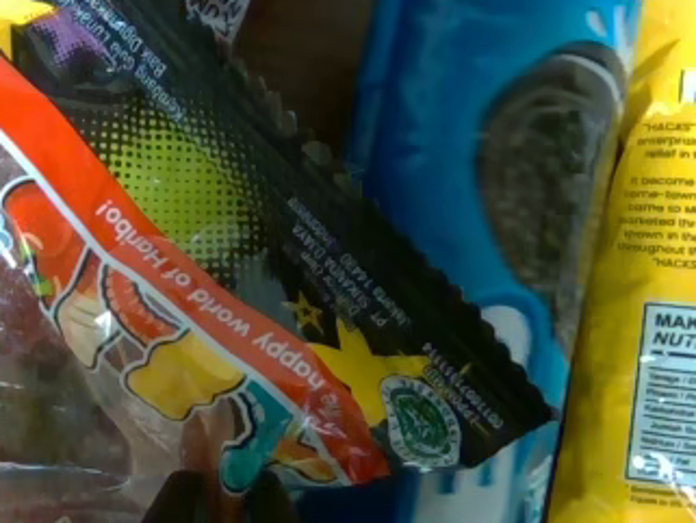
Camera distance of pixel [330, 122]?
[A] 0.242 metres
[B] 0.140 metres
B
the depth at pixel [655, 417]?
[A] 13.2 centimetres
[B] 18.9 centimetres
A
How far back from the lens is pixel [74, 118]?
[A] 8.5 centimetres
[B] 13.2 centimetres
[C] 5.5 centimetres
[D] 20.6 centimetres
A
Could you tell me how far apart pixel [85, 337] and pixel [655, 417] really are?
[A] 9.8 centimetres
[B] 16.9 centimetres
A
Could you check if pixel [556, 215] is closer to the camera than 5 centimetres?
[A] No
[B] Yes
A
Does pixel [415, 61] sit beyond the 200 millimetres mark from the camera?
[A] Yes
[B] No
B
